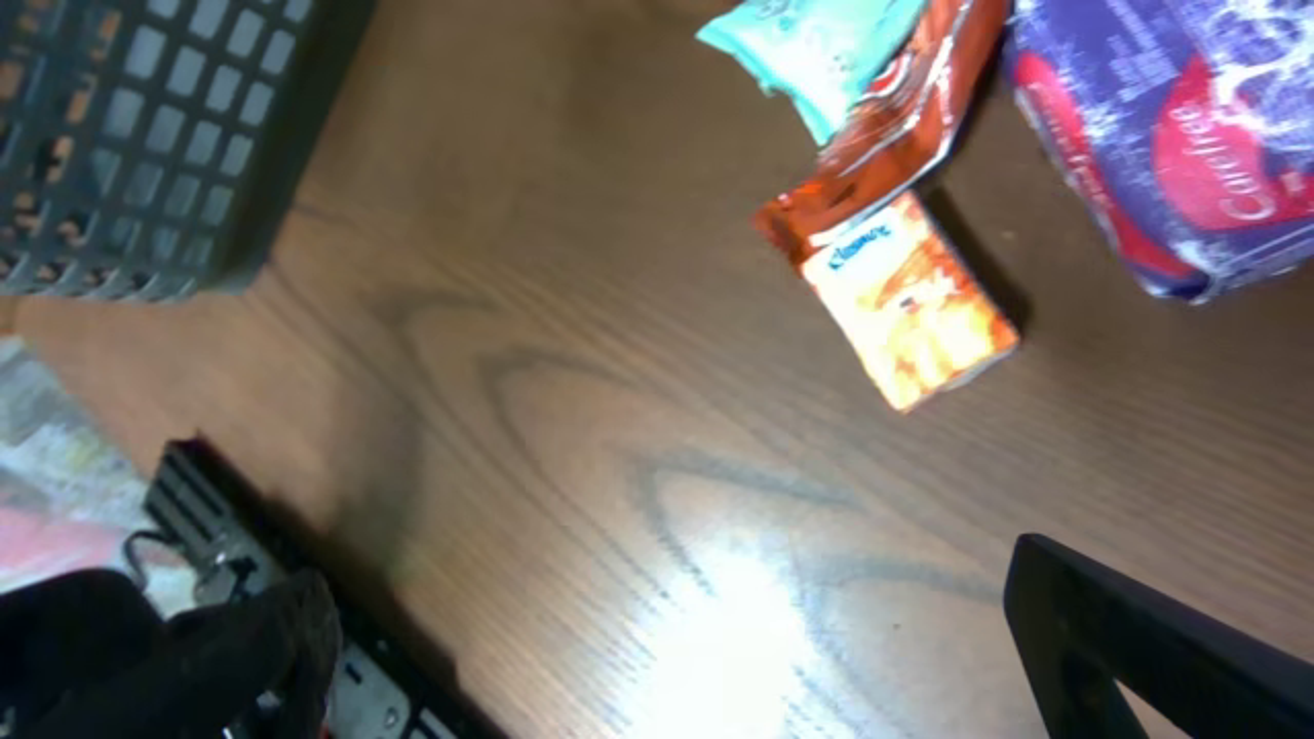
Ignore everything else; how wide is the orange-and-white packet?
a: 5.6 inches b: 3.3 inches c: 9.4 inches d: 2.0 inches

d

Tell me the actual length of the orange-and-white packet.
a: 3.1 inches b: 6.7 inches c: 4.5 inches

a

